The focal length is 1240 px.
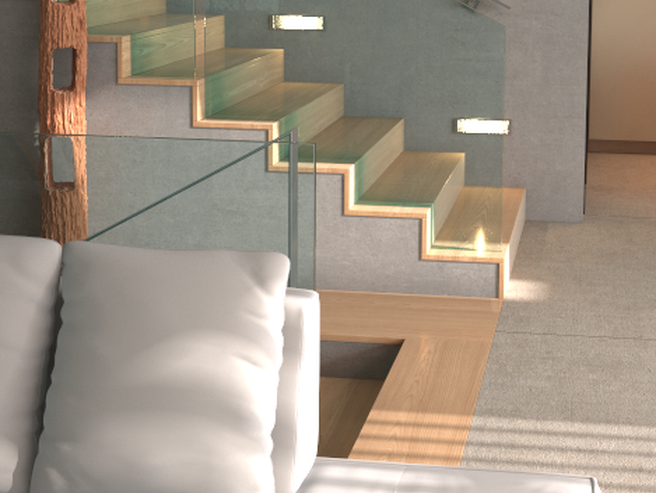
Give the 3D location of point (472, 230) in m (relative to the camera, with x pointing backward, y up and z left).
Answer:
(-5.16, 0.06, -0.60)

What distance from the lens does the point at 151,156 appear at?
10.2 ft

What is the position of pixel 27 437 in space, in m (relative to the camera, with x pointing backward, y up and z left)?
(-2.56, -0.36, 0.58)

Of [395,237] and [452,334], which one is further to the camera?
[395,237]

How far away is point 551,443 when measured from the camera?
372 cm

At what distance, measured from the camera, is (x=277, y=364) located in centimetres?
245

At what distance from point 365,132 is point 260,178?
214 cm

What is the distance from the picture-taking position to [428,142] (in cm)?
511

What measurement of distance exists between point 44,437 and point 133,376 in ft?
0.77

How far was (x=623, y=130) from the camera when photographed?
8219 mm

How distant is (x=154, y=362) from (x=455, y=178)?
286 cm

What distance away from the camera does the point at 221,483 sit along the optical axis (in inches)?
94.8

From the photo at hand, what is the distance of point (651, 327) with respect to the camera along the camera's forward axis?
473 centimetres

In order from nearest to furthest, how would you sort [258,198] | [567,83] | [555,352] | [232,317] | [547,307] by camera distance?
[232,317] < [258,198] < [555,352] < [547,307] < [567,83]

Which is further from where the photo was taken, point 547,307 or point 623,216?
point 623,216

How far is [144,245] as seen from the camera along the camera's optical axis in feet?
10.4

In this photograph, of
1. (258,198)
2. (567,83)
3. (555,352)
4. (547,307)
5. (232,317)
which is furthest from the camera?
(567,83)

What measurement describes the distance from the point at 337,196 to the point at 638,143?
3.78 m

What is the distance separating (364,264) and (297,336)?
2661mm

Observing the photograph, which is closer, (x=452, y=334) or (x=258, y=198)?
(x=258, y=198)

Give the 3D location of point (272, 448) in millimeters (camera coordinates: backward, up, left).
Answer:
(-2457, -378, 102)

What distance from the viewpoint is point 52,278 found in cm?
256

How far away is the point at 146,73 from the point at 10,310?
9.51 feet
